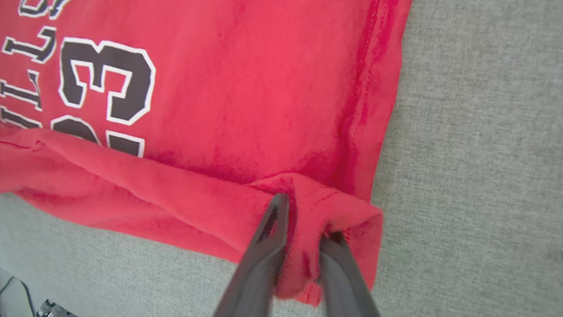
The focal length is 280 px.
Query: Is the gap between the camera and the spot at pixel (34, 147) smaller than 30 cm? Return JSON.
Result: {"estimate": true}
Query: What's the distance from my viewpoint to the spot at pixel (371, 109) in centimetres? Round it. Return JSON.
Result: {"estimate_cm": 11}
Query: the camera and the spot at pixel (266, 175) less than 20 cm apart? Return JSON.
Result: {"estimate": true}
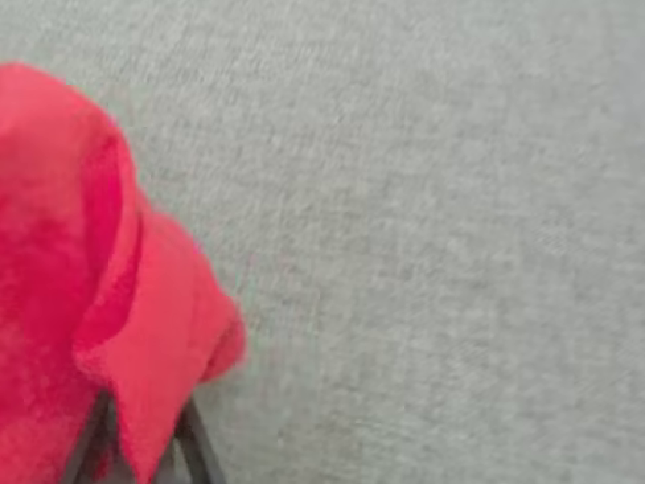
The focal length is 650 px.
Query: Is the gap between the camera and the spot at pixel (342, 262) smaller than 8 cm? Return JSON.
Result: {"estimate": false}
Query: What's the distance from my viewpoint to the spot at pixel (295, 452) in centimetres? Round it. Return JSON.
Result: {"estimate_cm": 11}
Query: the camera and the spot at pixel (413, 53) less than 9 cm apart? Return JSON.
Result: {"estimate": false}
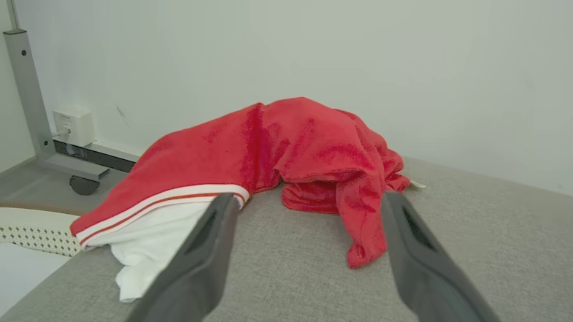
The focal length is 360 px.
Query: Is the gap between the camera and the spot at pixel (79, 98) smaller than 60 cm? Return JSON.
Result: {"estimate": false}
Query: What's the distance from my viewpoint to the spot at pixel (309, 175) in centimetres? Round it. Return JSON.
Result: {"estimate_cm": 28}
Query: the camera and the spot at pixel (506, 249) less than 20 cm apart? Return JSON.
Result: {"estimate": false}
